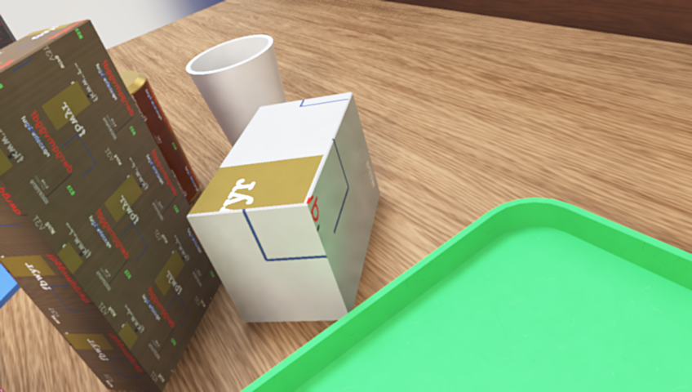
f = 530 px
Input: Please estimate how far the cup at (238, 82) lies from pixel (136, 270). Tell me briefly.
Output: It comes to 18.1 cm.
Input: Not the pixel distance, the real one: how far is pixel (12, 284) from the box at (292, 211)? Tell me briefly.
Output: Just about 28.7 cm.
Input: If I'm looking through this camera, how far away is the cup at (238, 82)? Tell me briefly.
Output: Around 40.3 cm.
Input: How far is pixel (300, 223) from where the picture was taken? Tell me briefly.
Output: Depth: 25.7 cm.
